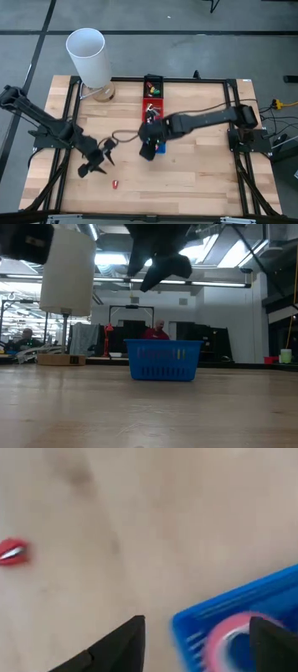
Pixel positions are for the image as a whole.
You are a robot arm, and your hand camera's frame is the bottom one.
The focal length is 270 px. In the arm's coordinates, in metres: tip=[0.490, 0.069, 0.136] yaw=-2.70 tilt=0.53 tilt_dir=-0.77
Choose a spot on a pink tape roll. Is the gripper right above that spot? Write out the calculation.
Pink tape roll: pixel (230, 655)
Spot straight below the gripper: (214, 624)
Gap right in the picture ≈ 0.012 m
Gap up in the picture ≈ -0.022 m
Picture right, in the arm's axes = (cos(yaw), sin(yaw)) = (cos(-2.70), sin(-2.70)) = (-0.904, -0.427)
Picture up, in the arm's axes = (-sin(yaw), cos(yaw)) = (0.427, -0.904)
Move = gap right · picture right + gap up · picture up = 0.012 · (-0.904, -0.427) + (-0.022) · (0.427, -0.904) = (-0.020, 0.015) m
New position = tip + move = (0.490, 0.069) + (-0.020, 0.015) = (0.470, 0.084) m
Length of the move = √((-0.020)² + 0.015²) = 0.025 m
Lined up (within 0.02 m)? 0.025 ≥ 0.02, so no
